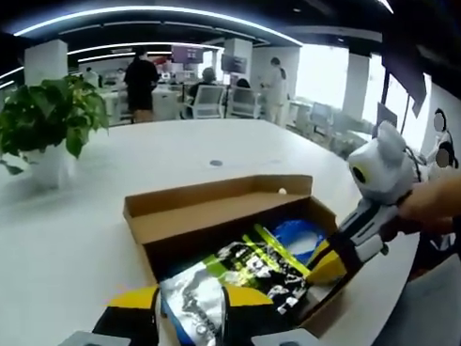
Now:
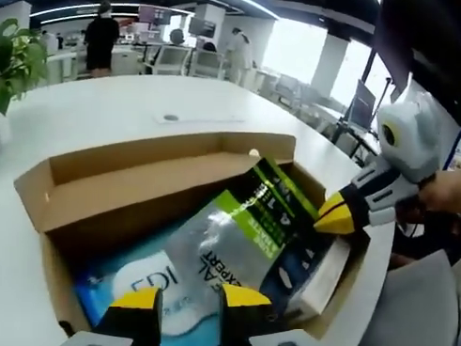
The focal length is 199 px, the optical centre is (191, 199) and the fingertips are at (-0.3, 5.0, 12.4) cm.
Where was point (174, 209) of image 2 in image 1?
[220, 234]
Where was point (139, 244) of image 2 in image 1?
[192, 261]
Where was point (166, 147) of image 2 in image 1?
[215, 189]
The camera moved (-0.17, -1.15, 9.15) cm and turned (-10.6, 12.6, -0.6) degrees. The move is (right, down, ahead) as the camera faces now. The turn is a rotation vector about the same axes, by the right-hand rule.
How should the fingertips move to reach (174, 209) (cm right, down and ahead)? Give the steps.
In image 1: (220, 234)
Lens distortion: small
Without the rotation = (220, 234) rotated by (10.6, -12.6, 0.6) degrees = (176, 197)
Parallax in y = 197 − 209 = -12 px
Pixels from centre = 197 − 199 = -2 px
Depth = (focal length × move down − pixels from centre × move ahead) / parallax = (199 × (-1.15) − (-2) × 9.15) / (-12) = (-228.85 − (-18.3)) / (-12) = -210.55 / (-12) = 17.5 cm
Right of the camera = (x − centre x) × depth / focal length = (174 − 191) × 17.5 / 199 = -1.5 cm
Down from the camera = (y − centre y) × depth / focal length = (209 − 199) × 17.5 / 199 = 0.9 cm
From the fingertips = (right, down, depth) − fingertips = (-1.5, 0.9, 17.5) − (-0.3, 5.0, 12.4) = (-1.2, -4.1, 5.1) cm
Between the fingers? no
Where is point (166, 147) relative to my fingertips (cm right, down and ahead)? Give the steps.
In image 1: (215, 189)
Lens distortion: small
Without the rotation = (215, 189) rotated by (10.6, -12.6, 0.6) degrees = (171, 151)
Parallax in x = 171 − 166 = 5 px, too small to triangulate
Depth by eye ≈ 30.3 cm
Right of the camera ≈ -3.9 cm
Down from the camera ≈ -8.3 cm
From the fingertips = (right, down, depth) − fingertips = (-3.9, -8.3, 30.3) − (-0.3, 5.0, 12.4) = (-3.6, -13.3, 17.9) cm
Between the fingers? no
